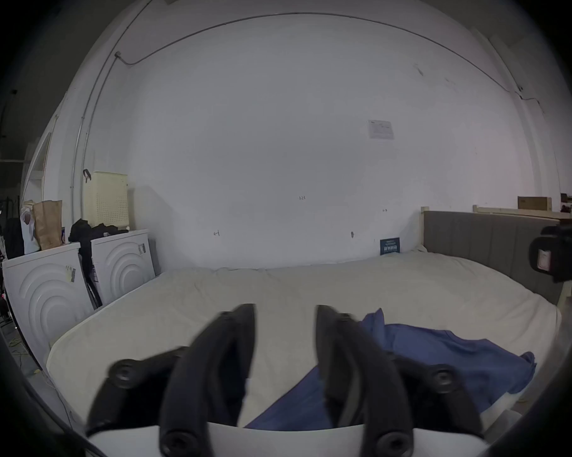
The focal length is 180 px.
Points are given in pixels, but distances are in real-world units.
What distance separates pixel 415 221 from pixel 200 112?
1941 mm

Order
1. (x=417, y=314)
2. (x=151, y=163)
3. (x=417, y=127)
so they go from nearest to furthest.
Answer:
1. (x=417, y=314)
2. (x=417, y=127)
3. (x=151, y=163)

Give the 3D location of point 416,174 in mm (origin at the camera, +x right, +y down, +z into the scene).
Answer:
(1035, -429, 1135)

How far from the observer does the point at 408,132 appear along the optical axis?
3.616 ft

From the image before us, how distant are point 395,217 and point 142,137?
91.74 inches

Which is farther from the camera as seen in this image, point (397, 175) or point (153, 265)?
point (153, 265)

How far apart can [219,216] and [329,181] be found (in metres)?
0.819

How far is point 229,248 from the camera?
49.44 inches

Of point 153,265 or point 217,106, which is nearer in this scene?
point 217,106

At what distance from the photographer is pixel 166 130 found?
1.190 m

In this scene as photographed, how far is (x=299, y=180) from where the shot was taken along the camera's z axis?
3.904ft

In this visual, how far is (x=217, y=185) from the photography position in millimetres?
1219

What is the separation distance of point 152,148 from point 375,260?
2.010 meters

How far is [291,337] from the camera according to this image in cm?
46.8

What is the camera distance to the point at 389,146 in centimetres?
112.9

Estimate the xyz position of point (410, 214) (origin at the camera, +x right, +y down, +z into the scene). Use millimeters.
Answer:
(967, -106, 1169)

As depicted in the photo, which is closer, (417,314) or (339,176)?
(417,314)

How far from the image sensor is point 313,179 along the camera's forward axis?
118.5 cm

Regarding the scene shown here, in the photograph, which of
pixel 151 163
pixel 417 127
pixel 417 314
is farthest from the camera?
pixel 151 163

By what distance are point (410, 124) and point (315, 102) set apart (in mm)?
825

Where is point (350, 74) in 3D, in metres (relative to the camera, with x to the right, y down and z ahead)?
(0.540, -1.295, 1.073)

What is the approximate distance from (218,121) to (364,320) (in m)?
1.521

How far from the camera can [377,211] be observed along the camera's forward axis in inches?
46.60
